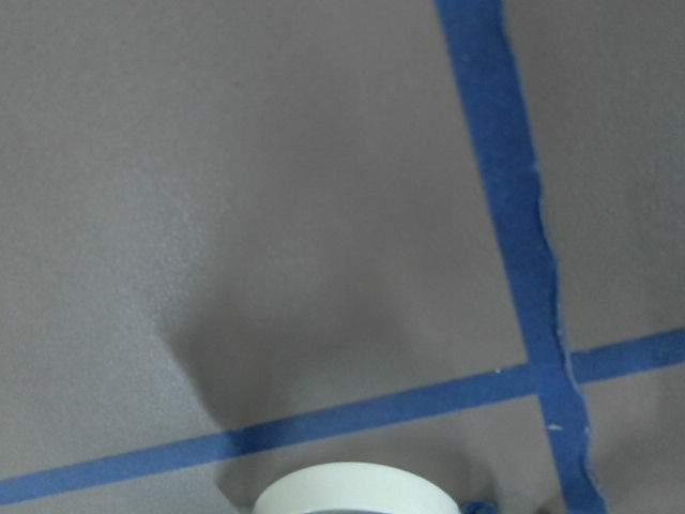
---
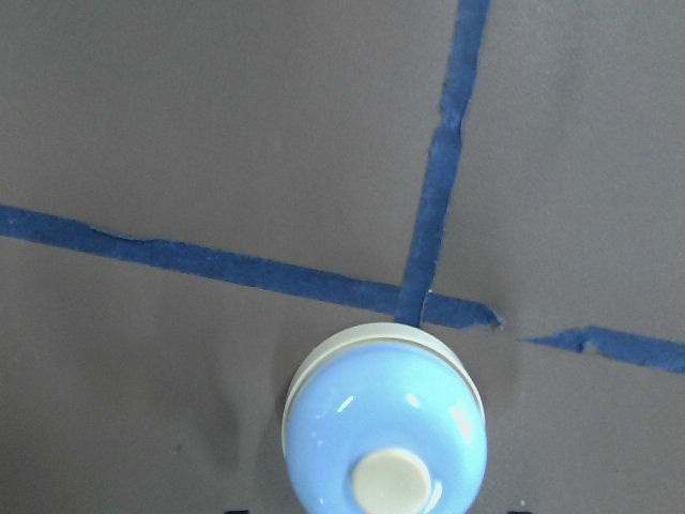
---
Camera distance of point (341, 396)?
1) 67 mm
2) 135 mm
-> 2
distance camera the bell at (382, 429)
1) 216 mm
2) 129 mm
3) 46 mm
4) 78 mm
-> 2
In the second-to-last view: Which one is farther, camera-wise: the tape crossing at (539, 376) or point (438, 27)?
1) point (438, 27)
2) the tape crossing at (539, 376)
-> 2
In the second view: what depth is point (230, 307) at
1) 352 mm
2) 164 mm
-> 2
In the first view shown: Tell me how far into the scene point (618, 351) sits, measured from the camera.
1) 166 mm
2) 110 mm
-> 2
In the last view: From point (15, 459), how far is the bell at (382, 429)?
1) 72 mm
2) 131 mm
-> 2
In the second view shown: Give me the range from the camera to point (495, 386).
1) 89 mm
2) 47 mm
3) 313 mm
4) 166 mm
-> 4
